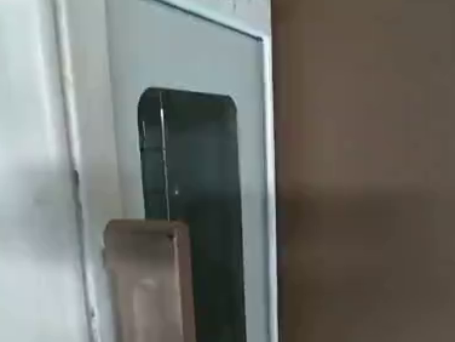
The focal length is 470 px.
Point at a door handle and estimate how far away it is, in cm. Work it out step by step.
Pixel: (144, 298)
Edges: (117, 327), (194, 322)
Size in pixels = sqrt((194 - 117)^2 + (327 - 322)^2) = 77 px
True size: about 2.6 cm
Distance from the camera = focal length * true size / size in pixels = 470 * 2.6 / 77 = 15.9 cm
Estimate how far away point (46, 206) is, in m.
0.137
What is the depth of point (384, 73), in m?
0.267
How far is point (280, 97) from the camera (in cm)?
29.9
